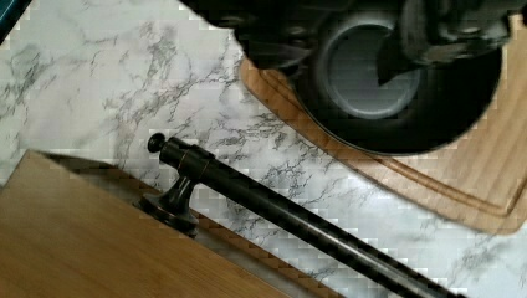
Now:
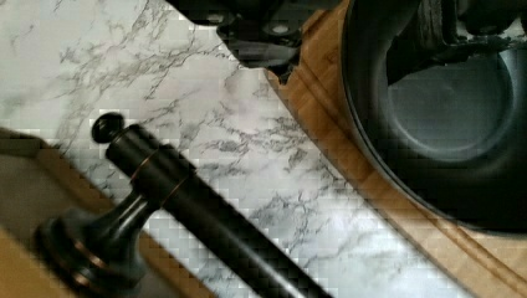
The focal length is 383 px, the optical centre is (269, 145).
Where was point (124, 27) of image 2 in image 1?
[142, 76]
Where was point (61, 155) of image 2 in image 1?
[121, 170]
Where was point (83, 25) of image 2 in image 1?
[114, 80]
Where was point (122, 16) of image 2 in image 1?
[138, 69]
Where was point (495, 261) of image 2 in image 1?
[427, 178]
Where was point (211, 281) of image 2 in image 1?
[240, 231]
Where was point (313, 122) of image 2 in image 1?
[285, 112]
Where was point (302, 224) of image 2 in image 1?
[293, 182]
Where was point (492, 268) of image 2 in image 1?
[426, 184]
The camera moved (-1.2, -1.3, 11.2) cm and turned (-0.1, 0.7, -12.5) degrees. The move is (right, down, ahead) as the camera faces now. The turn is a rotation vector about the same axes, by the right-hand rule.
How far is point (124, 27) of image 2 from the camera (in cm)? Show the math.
In image 1: (142, 76)
Lens distortion: small
Without the rotation = (142, 76) rotated by (0.1, -0.7, 12.5) degrees = (155, 49)
Parallax in x = 155 - 124 = 31 px
Pixels from centre = 155 - 269 = -114 px
Depth = (focal length × move right - pixels from centre × move ahead) / parallax = (383 × (-1.2) - (-114) × 11.2) / 31 = (-459.6 - (-1276.8)) / 31 = 817.2 / 31 = 26.4 cm
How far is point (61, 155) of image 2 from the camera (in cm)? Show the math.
In image 1: (121, 170)
Lens distortion: small
Without the rotation = (121, 170) rotated by (0.1, -0.7, 12.5) degrees = (114, 136)
Parallax in x = 114 - 61 = 53 px
Pixels from centre = 114 - 269 = -155 px
Depth = (focal length × move right - pixels from centre × move ahead) / parallax = (383 × (-1.2) - (-155) × 11.2) / 53 = (-459.6 - (-1736)) / 53 = 1276.4 / 53 = 24.1 cm
